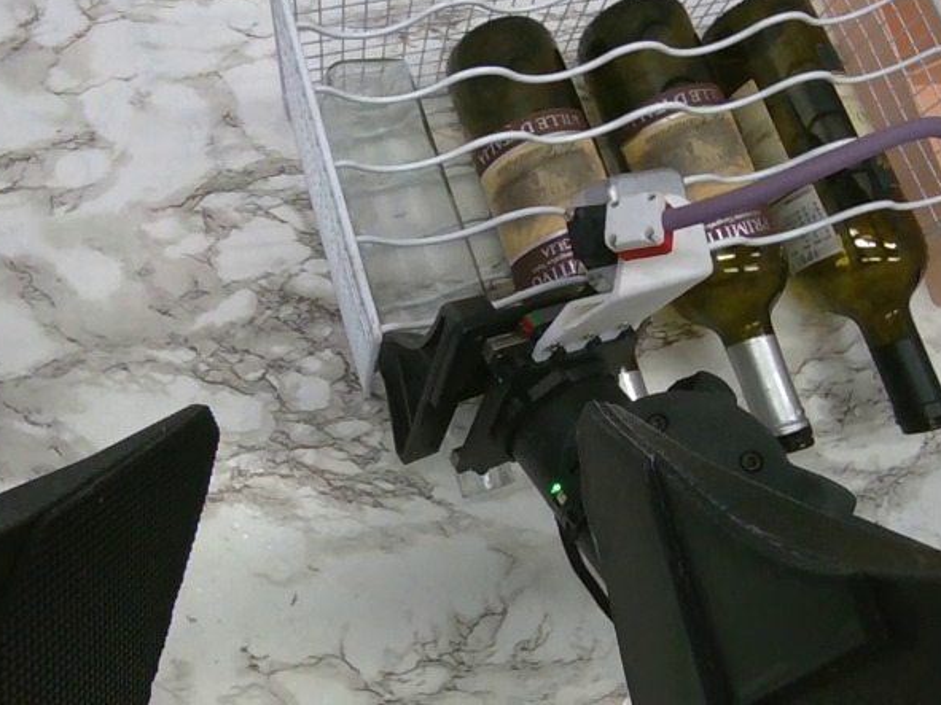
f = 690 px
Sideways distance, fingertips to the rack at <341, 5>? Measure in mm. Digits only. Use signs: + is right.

-51

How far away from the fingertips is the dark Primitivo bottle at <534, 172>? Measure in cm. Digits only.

26.9

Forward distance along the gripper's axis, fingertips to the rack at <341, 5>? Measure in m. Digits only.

0.403

